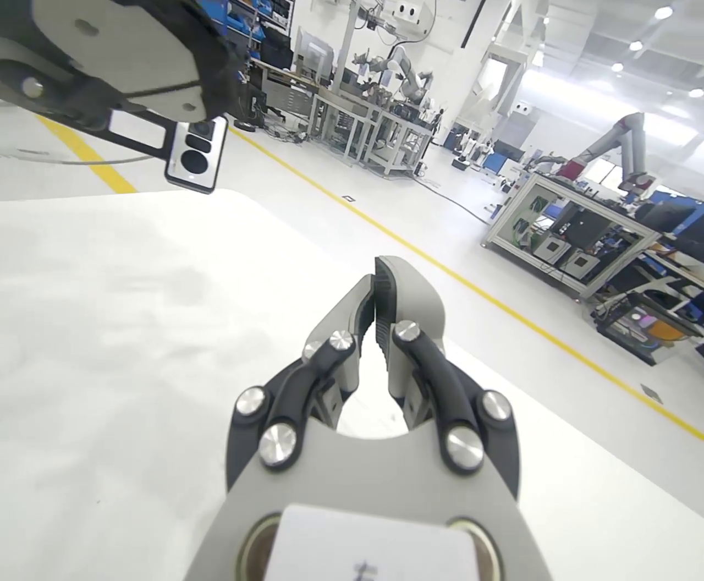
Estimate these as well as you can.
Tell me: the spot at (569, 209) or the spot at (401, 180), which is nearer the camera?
the spot at (569, 209)
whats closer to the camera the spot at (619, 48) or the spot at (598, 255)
the spot at (598, 255)
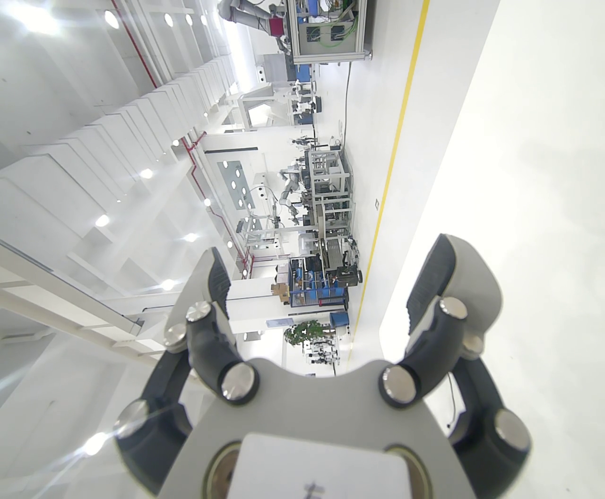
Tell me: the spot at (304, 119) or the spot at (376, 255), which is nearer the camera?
the spot at (376, 255)
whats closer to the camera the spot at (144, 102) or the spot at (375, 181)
the spot at (375, 181)
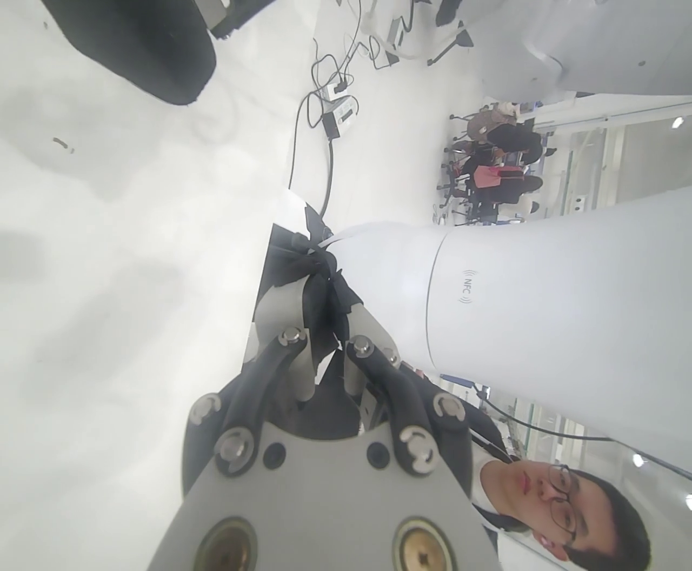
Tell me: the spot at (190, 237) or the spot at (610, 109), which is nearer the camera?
the spot at (190, 237)
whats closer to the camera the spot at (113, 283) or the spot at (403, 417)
the spot at (403, 417)
